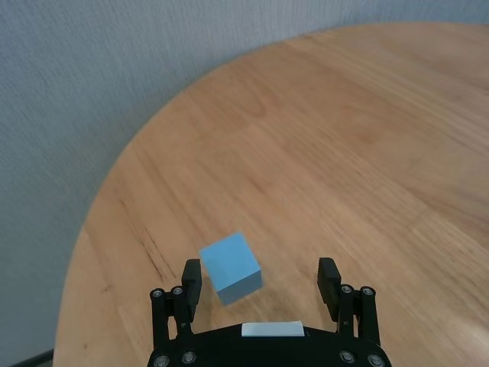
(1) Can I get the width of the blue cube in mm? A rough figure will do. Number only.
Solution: 29
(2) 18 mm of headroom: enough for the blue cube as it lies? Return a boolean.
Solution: false
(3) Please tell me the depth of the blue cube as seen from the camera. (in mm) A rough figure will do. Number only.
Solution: 181
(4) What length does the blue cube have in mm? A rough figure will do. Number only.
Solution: 41
